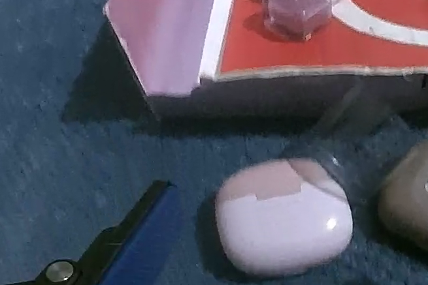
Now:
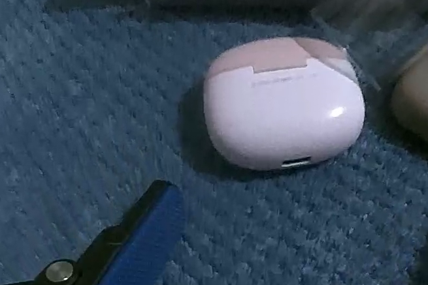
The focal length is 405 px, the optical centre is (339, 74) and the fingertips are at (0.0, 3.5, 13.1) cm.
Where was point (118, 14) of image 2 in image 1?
[131, 127]
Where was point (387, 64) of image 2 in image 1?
[375, 168]
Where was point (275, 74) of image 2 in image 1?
[275, 200]
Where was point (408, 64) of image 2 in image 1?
[390, 176]
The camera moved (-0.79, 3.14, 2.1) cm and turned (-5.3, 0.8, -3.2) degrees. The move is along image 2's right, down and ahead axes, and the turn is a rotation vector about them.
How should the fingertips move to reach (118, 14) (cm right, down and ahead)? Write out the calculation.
In image 1: (131, 127)
Lens distortion: too large to triangulate
Estimated depth ≈ 16.5 cm
Right of the camera ≈ -10.2 cm
Down from the camera ≈ -2.8 cm
Offset = (right, down, depth) - fingertips = (-10.2, -2.8, 16.5) - (0.0, 3.5, 13.1) = (-10.2, -6.3, 3.4) cm
Is that point where the fingertips would close? no
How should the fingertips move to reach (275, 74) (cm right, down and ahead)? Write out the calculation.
In image 1: (275, 200)
Lens distortion: too large to triangulate
Estimated depth ≈ 12.4 cm
Right of the camera = (x - centre x) · depth / focal length = (275 - 339) · 12.4 / 405 = -2.0 cm
Down from the camera = (y - centre y) · depth / focal length = (74 - 74) · 12.4 / 405 = 0.0 cm
Offset = (right, down, depth) - fingertips = (-2.0, 0.0, 12.4) - (0.0, 3.5, 13.1) = (-2.0, -3.5, -0.7) cm
Is that point where the fingertips would close? no
